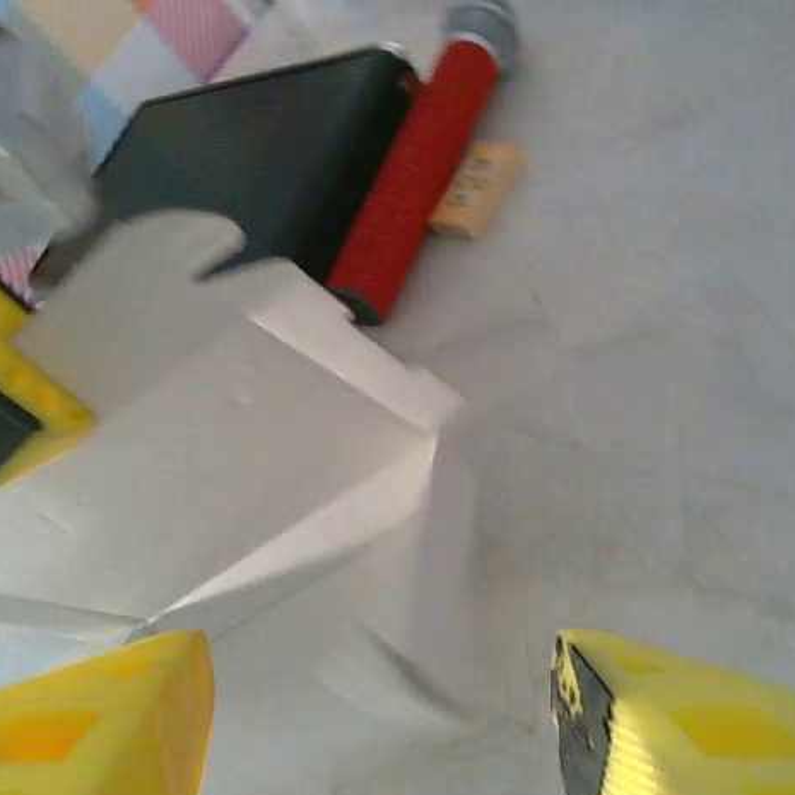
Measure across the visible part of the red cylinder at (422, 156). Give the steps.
Real span ~ 4.2 cm
Edges: (393, 143), (457, 172)
Span in pixels = sqrt((457 - 393)**2 + (172 - 143)**2) = 70 px
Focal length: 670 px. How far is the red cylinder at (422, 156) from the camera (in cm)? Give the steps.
Distance = focal length * real span / span in pixels = 670 * 4.2 / 70 = 40.2 cm
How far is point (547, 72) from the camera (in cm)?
42.2
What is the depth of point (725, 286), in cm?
29.0
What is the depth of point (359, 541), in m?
0.328
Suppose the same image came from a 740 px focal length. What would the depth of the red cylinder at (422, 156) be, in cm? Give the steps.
Distance = focal length * real span / span in pixels = 740 * 4.2 / 70 = 44.4 cm
